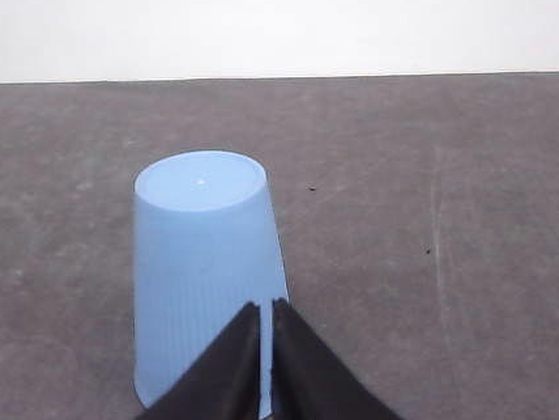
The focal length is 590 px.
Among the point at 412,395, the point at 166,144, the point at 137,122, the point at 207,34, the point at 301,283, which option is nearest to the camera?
the point at 412,395

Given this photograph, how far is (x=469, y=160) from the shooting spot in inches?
20.14

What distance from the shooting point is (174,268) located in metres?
0.242

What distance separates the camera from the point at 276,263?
0.266 metres

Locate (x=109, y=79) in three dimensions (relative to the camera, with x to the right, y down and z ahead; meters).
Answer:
(-0.211, -0.162, 0.720)

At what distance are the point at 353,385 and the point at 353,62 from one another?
0.650 metres

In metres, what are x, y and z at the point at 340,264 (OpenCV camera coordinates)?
(0.039, 0.035, 0.382)

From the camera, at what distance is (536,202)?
448mm

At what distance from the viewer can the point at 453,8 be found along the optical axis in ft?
2.202

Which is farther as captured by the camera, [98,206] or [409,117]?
[409,117]

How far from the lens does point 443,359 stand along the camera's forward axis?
1.017ft

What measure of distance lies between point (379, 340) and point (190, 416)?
25.3cm

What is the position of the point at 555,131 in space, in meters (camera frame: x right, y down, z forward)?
(0.260, -0.074, 0.564)

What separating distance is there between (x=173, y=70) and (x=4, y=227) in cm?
34.5

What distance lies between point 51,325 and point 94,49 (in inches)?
18.07

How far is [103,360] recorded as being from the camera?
31.1 cm

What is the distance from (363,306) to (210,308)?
0.415 feet

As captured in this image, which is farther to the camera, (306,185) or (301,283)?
(306,185)

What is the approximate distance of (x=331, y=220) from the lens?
1.410 ft

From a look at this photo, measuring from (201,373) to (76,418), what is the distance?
0.216 meters

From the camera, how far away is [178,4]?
67.5 centimetres

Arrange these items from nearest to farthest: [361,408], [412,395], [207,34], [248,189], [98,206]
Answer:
[361,408] → [248,189] → [412,395] → [98,206] → [207,34]

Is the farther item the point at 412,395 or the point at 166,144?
the point at 166,144
